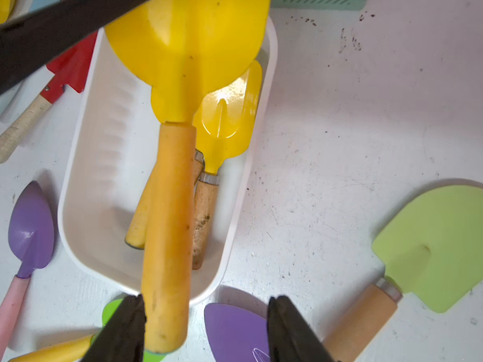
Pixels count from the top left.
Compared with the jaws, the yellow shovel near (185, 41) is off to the left.
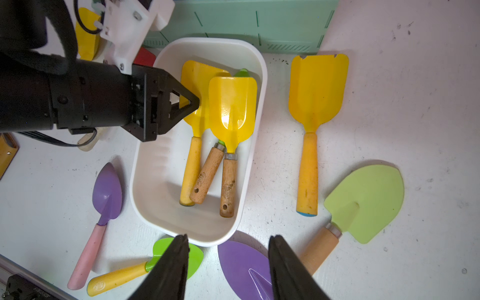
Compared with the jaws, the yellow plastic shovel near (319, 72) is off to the right.
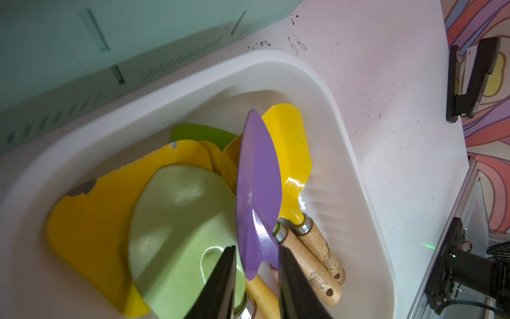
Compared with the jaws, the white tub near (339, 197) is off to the right.
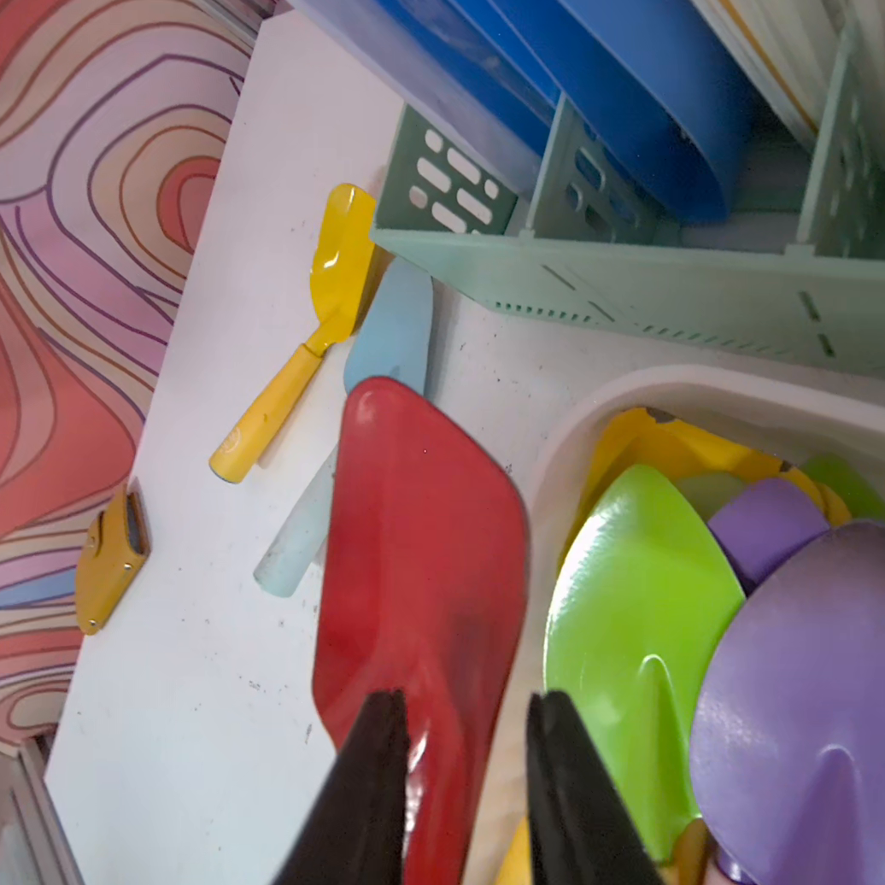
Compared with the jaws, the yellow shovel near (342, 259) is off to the left.
